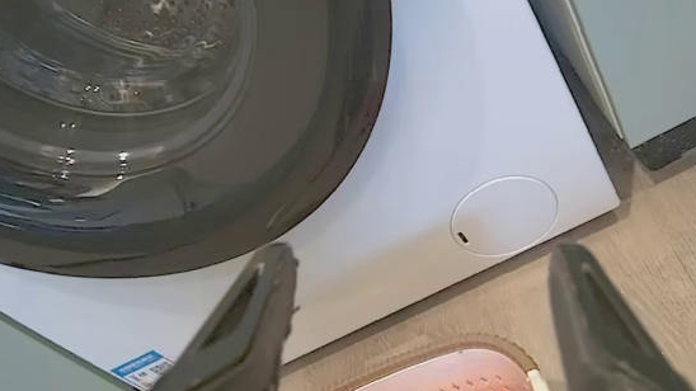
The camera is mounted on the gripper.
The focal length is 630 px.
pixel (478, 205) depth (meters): 0.610
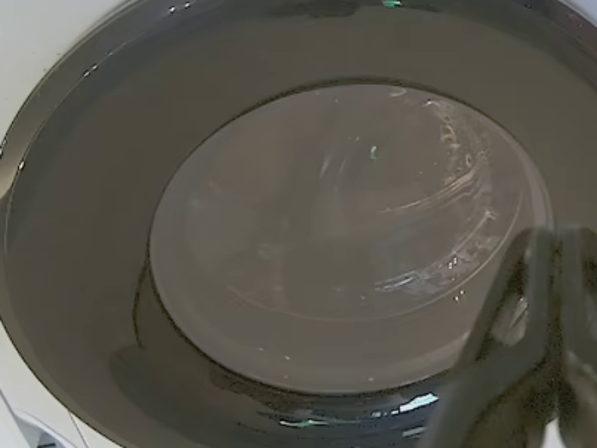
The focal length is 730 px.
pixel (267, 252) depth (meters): 0.595
